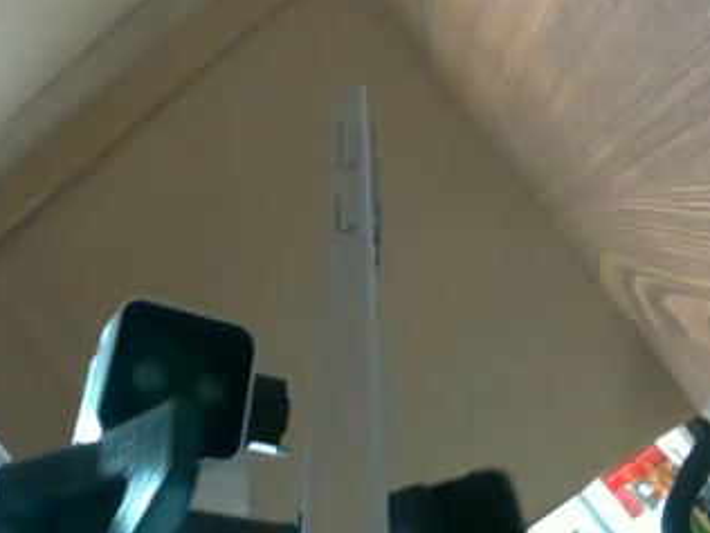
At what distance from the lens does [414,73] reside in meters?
0.844

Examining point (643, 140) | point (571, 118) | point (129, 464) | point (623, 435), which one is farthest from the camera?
point (623, 435)

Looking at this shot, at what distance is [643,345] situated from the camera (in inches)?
32.75

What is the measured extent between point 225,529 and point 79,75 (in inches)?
31.54

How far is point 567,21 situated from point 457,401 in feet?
1.732

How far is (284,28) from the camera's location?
2.809ft

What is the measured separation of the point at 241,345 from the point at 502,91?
476 millimetres

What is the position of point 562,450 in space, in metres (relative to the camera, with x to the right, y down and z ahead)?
(0.238, 0.212, 0.833)

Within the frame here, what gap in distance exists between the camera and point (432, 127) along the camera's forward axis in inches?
33.23

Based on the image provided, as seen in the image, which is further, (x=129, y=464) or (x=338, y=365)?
(x=129, y=464)

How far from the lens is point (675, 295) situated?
58.5 cm

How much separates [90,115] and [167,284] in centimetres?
22.4

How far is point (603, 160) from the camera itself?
0.513m

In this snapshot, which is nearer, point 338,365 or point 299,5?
point 338,365

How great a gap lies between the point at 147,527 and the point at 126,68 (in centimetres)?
85.2

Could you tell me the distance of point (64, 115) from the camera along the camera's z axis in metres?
0.878

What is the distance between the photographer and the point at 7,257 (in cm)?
89.8

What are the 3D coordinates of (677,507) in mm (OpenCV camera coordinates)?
(714, 534, 1604)

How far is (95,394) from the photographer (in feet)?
0.663

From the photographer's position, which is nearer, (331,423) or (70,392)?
(331,423)

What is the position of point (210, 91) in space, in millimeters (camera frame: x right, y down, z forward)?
(-172, -207, 867)

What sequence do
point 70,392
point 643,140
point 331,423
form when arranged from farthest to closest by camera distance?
1. point 70,392
2. point 643,140
3. point 331,423

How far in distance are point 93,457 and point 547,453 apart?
2.551 feet
